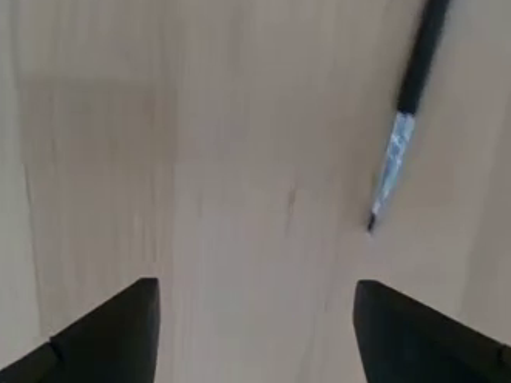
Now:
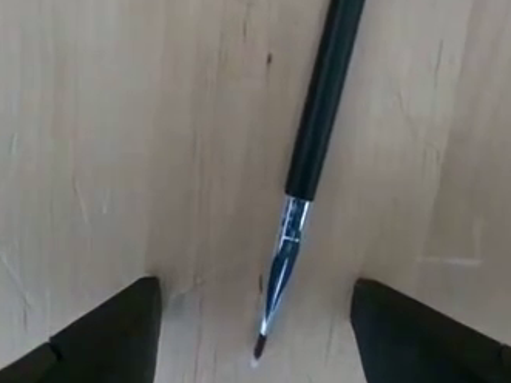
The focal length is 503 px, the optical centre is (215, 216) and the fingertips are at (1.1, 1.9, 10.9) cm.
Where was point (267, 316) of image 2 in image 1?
[377, 202]
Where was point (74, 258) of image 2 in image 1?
[240, 166]
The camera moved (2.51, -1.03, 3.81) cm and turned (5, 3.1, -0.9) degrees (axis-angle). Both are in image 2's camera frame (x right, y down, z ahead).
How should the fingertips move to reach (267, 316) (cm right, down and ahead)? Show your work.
In image 1: (377, 202)
Lens distortion: small
With the camera's turn undone = (377, 202) rotated by (-5, -3.1, 0.9) degrees = (348, 248)
Parallax in x = 348 - 267 = 81 px
Pixels from centre = 348 - 215 = 133 px
Depth = (focal length * move right - pixels from centre * move ahead) / parallax = (503 * 2.51 - 133 * 3.81) / 81 = (1262.53 - 506.73) / 81 = 755.8 / 81 = 9.3 cm
Right of the camera = (x - centre x) * depth / focal length = (267 - 215) * 9.3 / 503 = 1.0 cm
Down from the camera = (y - centre y) * depth / focal length = (316 - 216) * 9.3 / 503 = 1.8 cm
Offset = (right, down, depth) - fingertips = (1.0, 1.8, 9.3) - (1.1, 1.9, 10.9) = (-0.1, -0.1, -1.6) cm
Between the fingers? yes
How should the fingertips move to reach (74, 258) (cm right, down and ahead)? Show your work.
In image 1: (240, 166)
Lens distortion: small
With the camera's turn undone = (240, 166) rotated by (-5, -3.1, 0.9) degrees = (213, 210)
Parallax in x = 213 - 74 = 139 px
Pixels from centre = 213 - 215 = -2 px
Depth = (focal length * move right - pixels from centre * move ahead) / parallax = (503 * 2.51 - (-2) * 3.81) / 139 = (1262.53 - (-7.62)) / 139 = 1270.15 / 139 = 9.1 cm
Right of the camera = (x - centre x) * depth / focal length = (74 - 215) * 9.1 / 503 = -2.6 cm
Down from the camera = (y - centre y) * depth / focal length = (258 - 216) * 9.1 / 503 = 0.8 cm
Offset = (right, down, depth) - fingertips = (-2.6, 0.8, 9.1) - (1.1, 1.9, 10.9) = (-3.7, -1.1, -1.8) cm
Between the fingers? maybe
